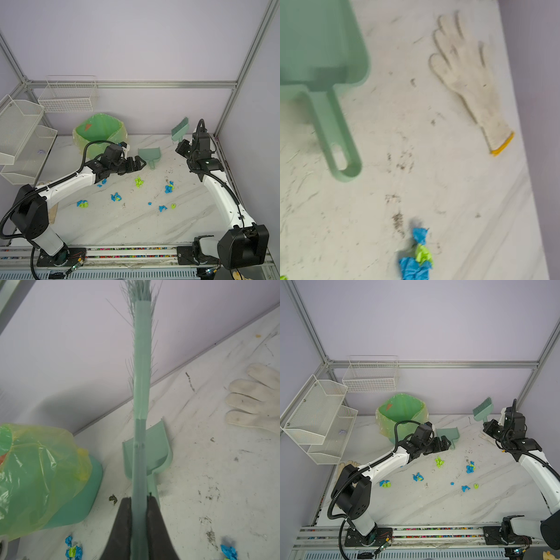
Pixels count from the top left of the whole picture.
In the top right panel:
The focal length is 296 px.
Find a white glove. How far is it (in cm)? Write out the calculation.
Position in the image: (469, 73)
Edge pixels: (437, 25), (511, 139)
Size in pixels = √((511 - 437)² + (139 - 25)²) = 136 px
Physical size ≈ 21.3 cm
Depth = focal length × physical size / size in pixels = 296 × 21.3 / 136 = 46.4 cm
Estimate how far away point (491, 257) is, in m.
0.444
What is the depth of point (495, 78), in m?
0.512
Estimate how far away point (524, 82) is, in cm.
62.5
